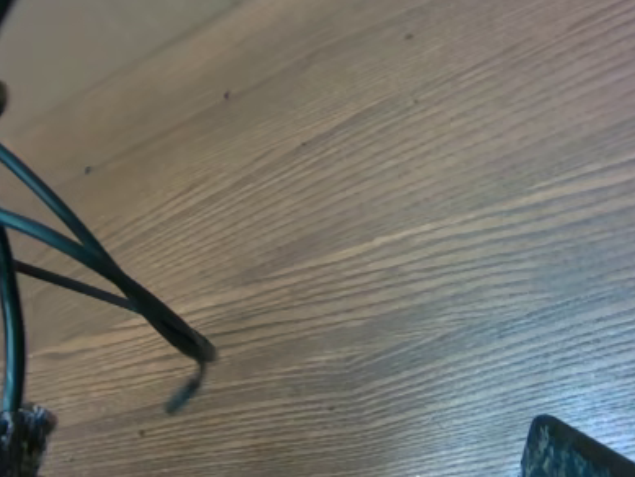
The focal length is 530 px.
If you measured from the camera, would the spot at (92, 15) or the spot at (110, 327) be closer?
A. the spot at (92, 15)
B. the spot at (110, 327)
Answer:
B.
If you measured from the camera, would the spot at (519, 337) or the spot at (451, 124) be closer?
A. the spot at (519, 337)
B. the spot at (451, 124)
Answer:
A.
If you measured from the camera, would the spot at (322, 183) or the spot at (92, 56) be closer?
A. the spot at (92, 56)
B. the spot at (322, 183)
Answer:
B.
What's the depth of the spot at (296, 301) in this frame?
A. 16.5 centimetres
B. 34.2 centimetres
Answer:
B.
dist the spot at (92, 15) to the spot at (110, 327)?
A. 39.2 centimetres
B. 20.3 centimetres
C. 75.7 centimetres
D. 10.5 centimetres
Answer:
A.
I'd like to know the distance between the spot at (92, 56) and the spot at (519, 337).
A. 32.5 centimetres
B. 17.6 centimetres
C. 60.0 centimetres
Answer:
C.
What's the distance between the spot at (322, 183) and the spot at (296, 301)?
A. 15.6 centimetres
B. 9.4 centimetres
Answer:
B.
